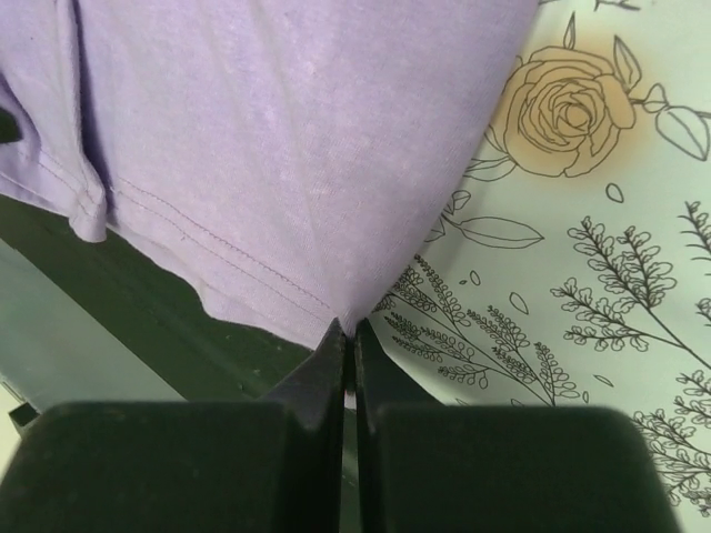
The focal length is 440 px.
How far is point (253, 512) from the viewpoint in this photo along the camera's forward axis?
3.0cm

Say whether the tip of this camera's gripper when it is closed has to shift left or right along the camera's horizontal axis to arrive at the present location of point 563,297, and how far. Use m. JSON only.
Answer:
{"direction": "right", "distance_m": 0.053}

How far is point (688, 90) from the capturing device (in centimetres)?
7.8

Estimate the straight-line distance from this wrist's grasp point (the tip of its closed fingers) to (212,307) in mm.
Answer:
67

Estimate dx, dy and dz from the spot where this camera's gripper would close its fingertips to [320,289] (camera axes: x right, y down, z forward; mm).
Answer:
(-11, -13, 0)

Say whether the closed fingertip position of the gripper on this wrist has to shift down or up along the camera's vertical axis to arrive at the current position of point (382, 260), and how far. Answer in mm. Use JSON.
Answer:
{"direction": "up", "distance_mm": 22}

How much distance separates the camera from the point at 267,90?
0.12 metres

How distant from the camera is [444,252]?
121 mm

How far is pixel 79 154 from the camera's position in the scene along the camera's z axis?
0.600ft

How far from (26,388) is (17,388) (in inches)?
2.02

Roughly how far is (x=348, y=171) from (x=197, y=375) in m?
0.18

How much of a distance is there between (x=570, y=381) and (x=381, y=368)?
57 mm

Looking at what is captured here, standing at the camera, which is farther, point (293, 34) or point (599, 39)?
point (293, 34)

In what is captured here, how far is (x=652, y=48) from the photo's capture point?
7.8 cm

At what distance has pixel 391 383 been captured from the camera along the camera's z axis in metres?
0.09

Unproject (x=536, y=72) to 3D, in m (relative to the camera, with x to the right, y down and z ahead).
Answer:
(0.037, -0.041, 0.089)

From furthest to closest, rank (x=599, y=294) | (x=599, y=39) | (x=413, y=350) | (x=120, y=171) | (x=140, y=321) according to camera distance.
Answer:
1. (x=140, y=321)
2. (x=120, y=171)
3. (x=413, y=350)
4. (x=599, y=294)
5. (x=599, y=39)

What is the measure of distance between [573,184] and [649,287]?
0.094 feet

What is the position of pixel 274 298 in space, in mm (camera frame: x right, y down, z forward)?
(-30, 10, 163)

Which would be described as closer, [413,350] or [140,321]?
[413,350]

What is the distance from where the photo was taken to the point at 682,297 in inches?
3.69

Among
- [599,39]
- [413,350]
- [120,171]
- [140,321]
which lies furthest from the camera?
[140,321]

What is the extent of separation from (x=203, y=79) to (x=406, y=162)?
7.3 centimetres

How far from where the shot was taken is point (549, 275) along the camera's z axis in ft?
0.35

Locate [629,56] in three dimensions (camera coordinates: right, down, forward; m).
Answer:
(0.051, -0.040, 0.080)

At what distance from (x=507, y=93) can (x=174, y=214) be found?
5.21 inches
